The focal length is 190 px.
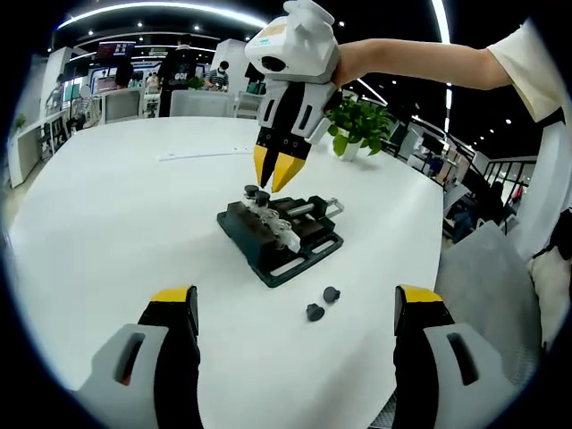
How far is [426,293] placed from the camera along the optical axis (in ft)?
0.265

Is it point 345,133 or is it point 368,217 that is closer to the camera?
point 368,217

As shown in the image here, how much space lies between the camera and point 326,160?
70.7cm

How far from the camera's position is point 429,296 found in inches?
3.04

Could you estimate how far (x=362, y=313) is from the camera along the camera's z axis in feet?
0.616

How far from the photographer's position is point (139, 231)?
0.619ft

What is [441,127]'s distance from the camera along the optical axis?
4.117 metres

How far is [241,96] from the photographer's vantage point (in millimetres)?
2673

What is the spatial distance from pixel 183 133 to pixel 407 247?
0.769 metres

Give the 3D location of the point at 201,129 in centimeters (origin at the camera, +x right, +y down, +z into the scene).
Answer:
(-37.8, -32.1, 66.4)

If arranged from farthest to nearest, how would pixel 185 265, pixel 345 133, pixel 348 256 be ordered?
pixel 345 133
pixel 348 256
pixel 185 265

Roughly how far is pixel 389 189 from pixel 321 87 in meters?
0.581

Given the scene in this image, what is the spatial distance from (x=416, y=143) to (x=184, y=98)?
18.845ft

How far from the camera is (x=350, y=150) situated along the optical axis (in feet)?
2.486

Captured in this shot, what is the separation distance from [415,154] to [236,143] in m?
5.130

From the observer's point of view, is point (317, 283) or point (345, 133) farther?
point (345, 133)

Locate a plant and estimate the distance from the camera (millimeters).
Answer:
[358,124], 677 millimeters

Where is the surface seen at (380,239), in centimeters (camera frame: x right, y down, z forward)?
(16.8, 6.3, 33.5)
